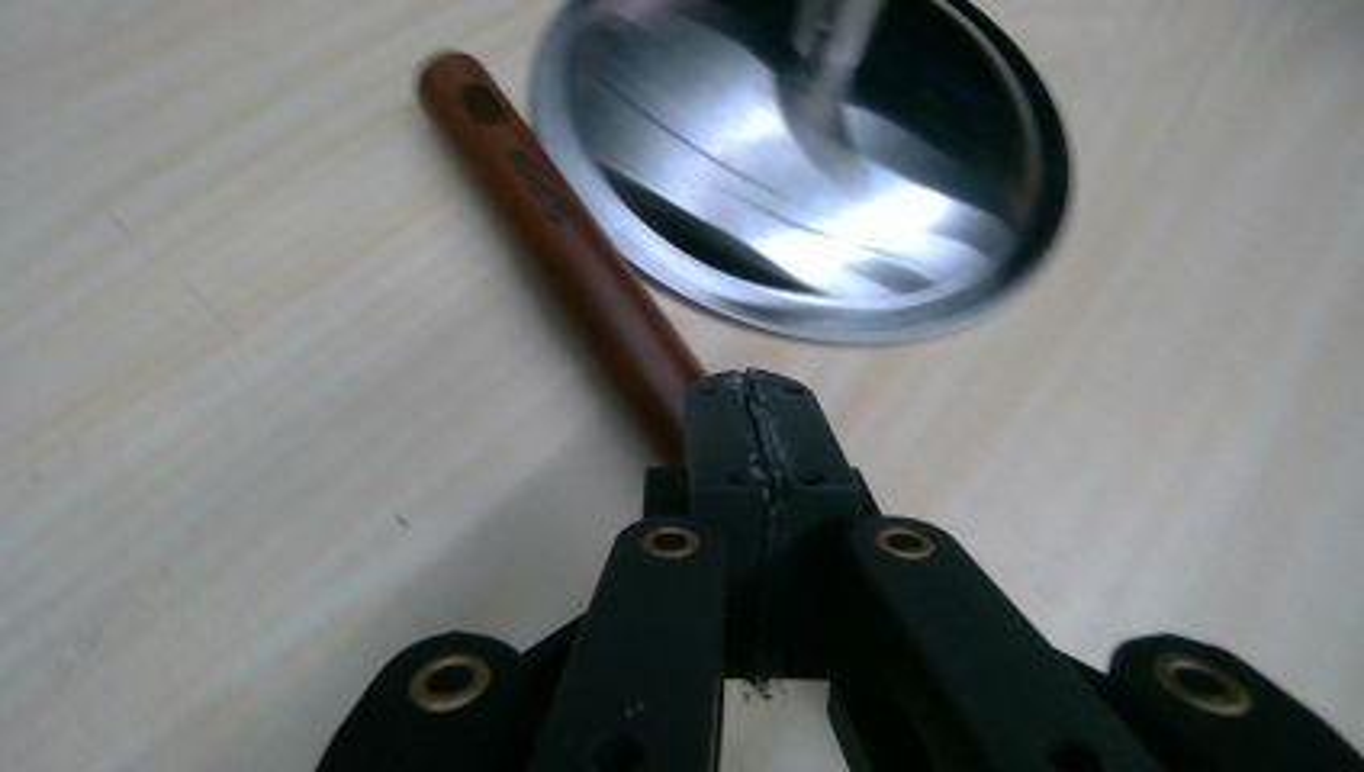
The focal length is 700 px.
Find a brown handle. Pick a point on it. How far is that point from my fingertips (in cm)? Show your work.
Where the fingertips would meet: at (741, 432), depth: about 11.4 cm
Brown handle: at (554, 242), depth: about 15.0 cm
Forward = object depth - fingertip depth = 15.0 - 11.4 = 3.6 cm
Right of the fingertips: about -3.7 cm
Down from the fingertips: about -3.8 cm
Total distance = sqrt(forward^2 + right^2 + down^2) = sqrt(3.6^2 + (-3.7)^2 + (-3.8)^2) = 6.4 cm
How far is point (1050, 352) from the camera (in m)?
0.170
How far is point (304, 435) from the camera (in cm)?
13.9
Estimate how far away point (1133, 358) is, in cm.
17.2
